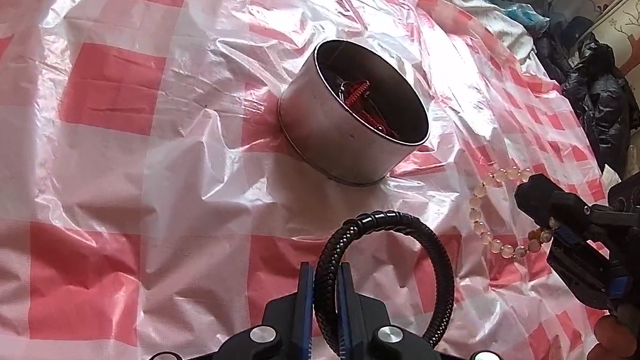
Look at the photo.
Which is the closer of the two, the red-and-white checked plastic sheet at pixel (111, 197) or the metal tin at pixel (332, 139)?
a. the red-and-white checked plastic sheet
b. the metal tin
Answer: a. the red-and-white checked plastic sheet
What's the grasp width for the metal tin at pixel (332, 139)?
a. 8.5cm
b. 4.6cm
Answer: a. 8.5cm
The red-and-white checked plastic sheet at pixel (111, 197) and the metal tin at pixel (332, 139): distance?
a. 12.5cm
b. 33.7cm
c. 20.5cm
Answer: a. 12.5cm
